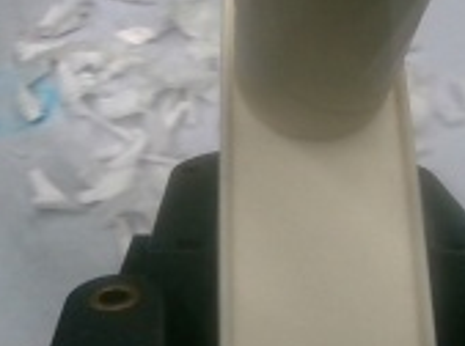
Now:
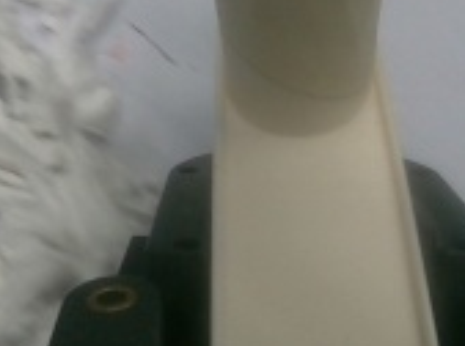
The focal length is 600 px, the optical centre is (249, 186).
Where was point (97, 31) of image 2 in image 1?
hidden
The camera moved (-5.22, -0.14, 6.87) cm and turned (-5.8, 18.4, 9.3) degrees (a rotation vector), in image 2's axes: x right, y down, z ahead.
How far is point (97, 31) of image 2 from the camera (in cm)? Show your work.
Match in image 1: hidden, so can't triangulate
Estimated depth ≈ 19.7 cm
